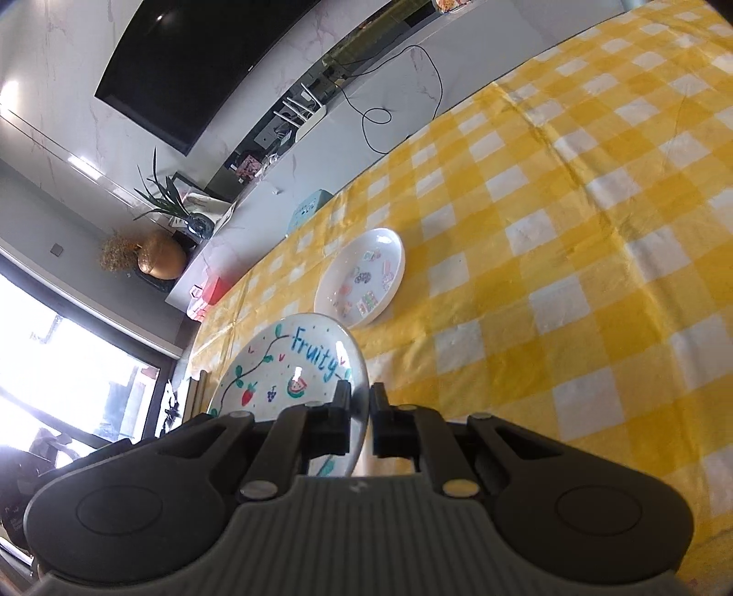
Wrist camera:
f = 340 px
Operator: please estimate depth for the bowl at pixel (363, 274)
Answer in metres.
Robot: Looks like 0.285 m.
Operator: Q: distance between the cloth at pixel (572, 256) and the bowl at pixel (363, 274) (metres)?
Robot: I'd say 0.168 m.
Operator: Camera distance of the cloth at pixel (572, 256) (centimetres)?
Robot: I'd estimate 15.7 cm.
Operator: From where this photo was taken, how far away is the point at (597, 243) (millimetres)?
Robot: Close to 148 mm.
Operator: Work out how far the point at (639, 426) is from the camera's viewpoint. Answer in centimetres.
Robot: I'd say 9.8 cm.
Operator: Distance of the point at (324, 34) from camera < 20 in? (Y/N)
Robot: N
